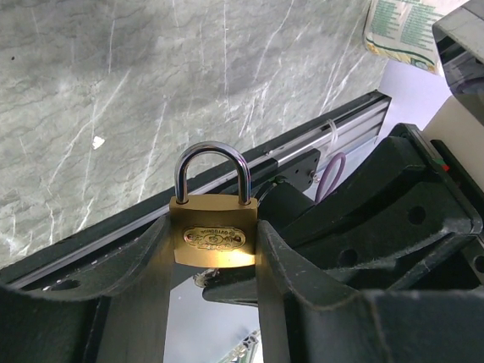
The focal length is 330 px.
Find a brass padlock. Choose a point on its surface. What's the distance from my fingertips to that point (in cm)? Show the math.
Where the fingertips would meet: pixel (217, 224), depth ≈ 14.9 cm
Brass padlock: pixel (213, 225), depth ≈ 13.8 cm
Ahead = object depth − fingertip depth = 13.8 − 14.9 = -1.1 cm
Right of the fingertips ≈ -0.1 cm
Down from the fingertips ≈ -0.1 cm
Straight-line distance = √(ahead² + right² + down²) = √((-1.1)² + (-0.1)² + (-0.1)²) = 1.1 cm
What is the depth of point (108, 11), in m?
0.190
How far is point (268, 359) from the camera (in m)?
0.096
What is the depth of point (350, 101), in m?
0.466
